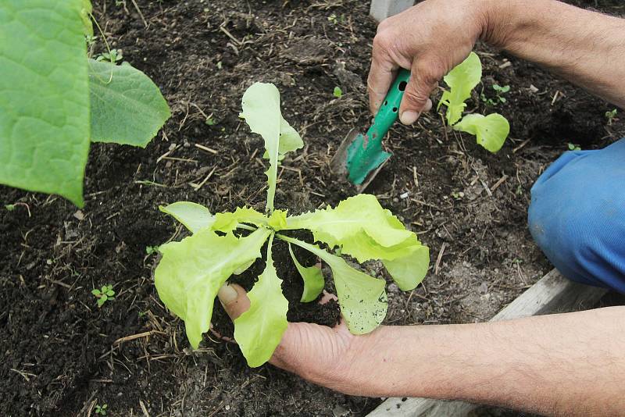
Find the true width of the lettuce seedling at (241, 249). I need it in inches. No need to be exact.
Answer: Approximately 10 in
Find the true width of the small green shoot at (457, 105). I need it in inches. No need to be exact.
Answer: Approximately 4 in
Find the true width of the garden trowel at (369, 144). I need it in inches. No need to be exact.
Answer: Approximately 2 in
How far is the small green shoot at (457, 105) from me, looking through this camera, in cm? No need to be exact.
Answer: Approximately 89 cm
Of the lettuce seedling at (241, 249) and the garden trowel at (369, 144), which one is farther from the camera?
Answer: The garden trowel
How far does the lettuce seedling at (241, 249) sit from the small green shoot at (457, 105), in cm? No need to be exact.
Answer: Approximately 41 cm
